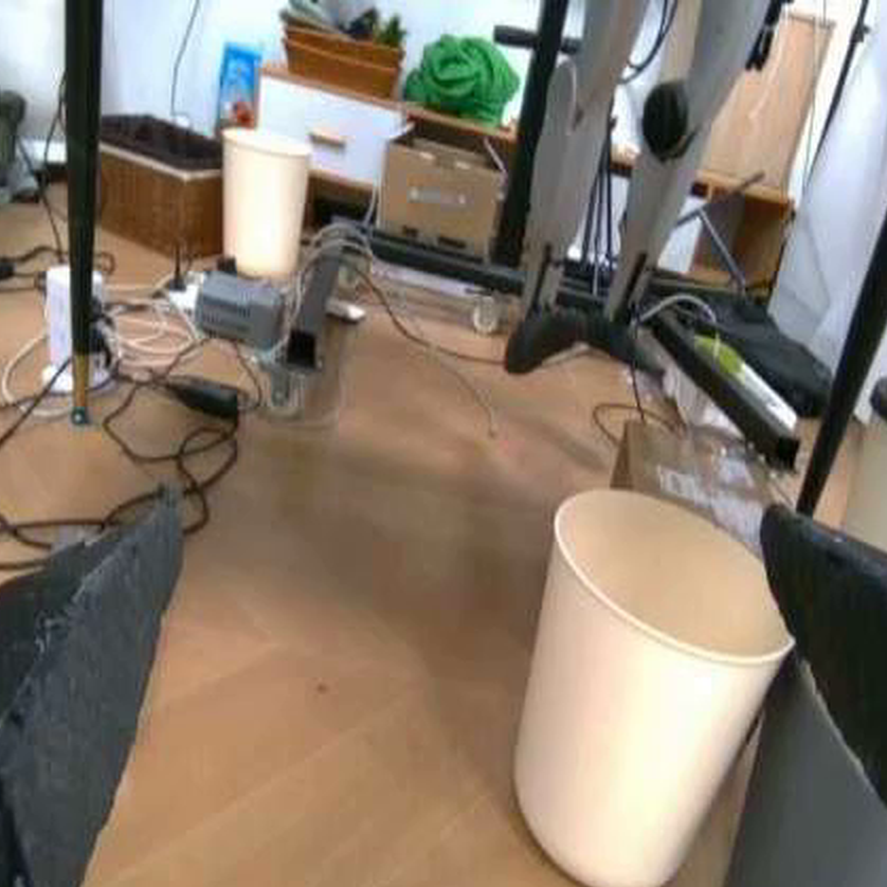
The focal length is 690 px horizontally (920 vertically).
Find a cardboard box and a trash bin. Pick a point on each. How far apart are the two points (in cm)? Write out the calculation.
Cardboard box: at (441, 189), depth ≈ 206.4 cm
Trash bin: at (663, 644), depth ≈ 55.0 cm
Gap across the image ≈ 80.6 cm
Depth gap = 206.4 - 55.0 = 151.4 cm
Total distance = sqrt(gap across the image^2 + depth gap^2) = sqrt(80.6^2 + 151.4^2) = 171.5 cm
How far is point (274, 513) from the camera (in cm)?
108.2
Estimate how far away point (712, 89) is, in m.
1.148
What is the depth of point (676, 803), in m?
0.606
